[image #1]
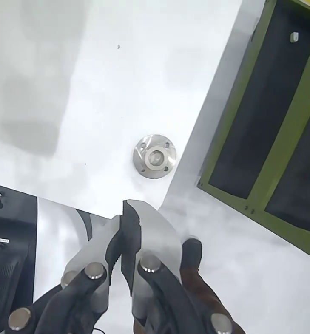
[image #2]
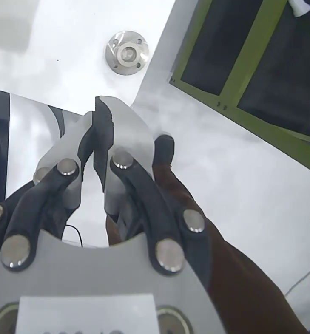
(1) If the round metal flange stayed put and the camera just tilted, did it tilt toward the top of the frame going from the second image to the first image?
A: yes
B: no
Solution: A
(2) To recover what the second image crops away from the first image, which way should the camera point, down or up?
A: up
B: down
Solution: A
